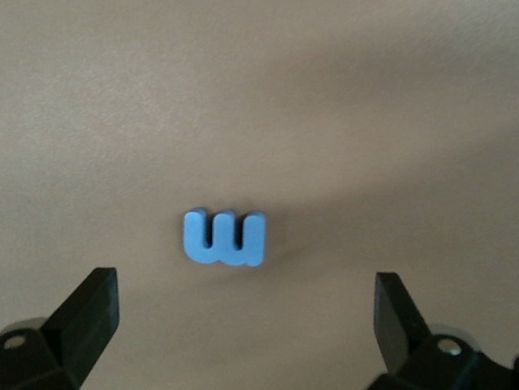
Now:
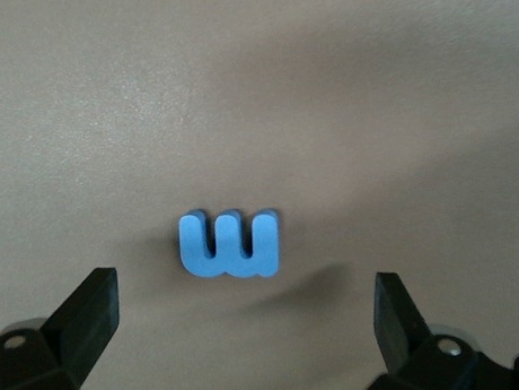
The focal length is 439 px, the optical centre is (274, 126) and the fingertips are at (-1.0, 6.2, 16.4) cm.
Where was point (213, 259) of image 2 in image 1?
[210, 249]
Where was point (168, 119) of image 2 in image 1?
[181, 131]
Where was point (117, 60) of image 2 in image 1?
[142, 81]
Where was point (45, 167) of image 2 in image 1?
[76, 165]
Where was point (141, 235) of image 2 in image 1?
[151, 226]
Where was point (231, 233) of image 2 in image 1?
[226, 228]
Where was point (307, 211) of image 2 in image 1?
[297, 210]
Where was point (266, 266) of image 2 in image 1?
[254, 257]
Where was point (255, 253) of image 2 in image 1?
[245, 246]
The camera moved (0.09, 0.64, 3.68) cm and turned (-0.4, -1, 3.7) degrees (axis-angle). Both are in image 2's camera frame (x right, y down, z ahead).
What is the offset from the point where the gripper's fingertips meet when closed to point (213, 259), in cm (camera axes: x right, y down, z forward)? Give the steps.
Match in image 1: (210, 249)
Lens distortion: small, but the point shifts too little to triangulate reliably
Estimated depth: about 16.5 cm
Right of the camera = (x - centre x) * depth / focal length = (213 - 274) * 16.5 / 439 = -2.3 cm
Down from the camera = (y - centre y) * depth / focal length = (259 - 126) * 16.5 / 439 = 5.0 cm
From the fingertips = (right, down, depth) - fingertips = (-2.3, 5.0, 16.5) - (-1.0, 6.2, 16.4) = (-1.3, -1.2, 0.1) cm
Between the fingers? maybe
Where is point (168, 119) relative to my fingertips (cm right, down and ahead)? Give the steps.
Match in image 1: (181, 131)
Lens distortion: small
Corrected for the turn = (181, 131) rotated by (0.4, 1, -3.7) degrees = (189, 134)
Parallax in x = 189 - 168 = 21 px
Pixels from centre = 189 - 274 = -85 px
Depth = (focal length * move right - pixels from centre * move ahead) / parallax = (439 * 0.09 - (-85) * 3.68) / 21 = (39.51 - (-312.8)) / 21 = 352.31 / 21 = 16.8 cm
Right of the camera = (x - centre x) * depth / focal length = (168 - 274) * 16.8 / 439 = -4.1 cm
Down from the camera = (y - centre y) * depth / focal length = (119 - 126) * 16.8 / 439 = -0.3 cm
From the fingertips = (right, down, depth) - fingertips = (-4.1, -0.3, 16.8) - (-1.0, 6.2, 16.4) = (-3.1, -6.5, 0.4) cm
Between the fingers? no
